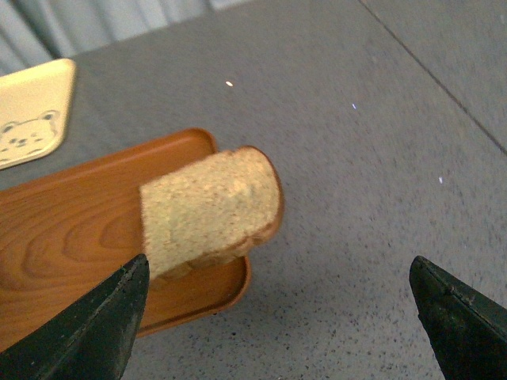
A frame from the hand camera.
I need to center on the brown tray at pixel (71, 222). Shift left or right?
left
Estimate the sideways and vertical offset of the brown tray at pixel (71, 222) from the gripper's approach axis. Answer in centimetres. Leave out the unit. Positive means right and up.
-21.0, -13.1
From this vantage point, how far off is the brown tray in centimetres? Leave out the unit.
34.7
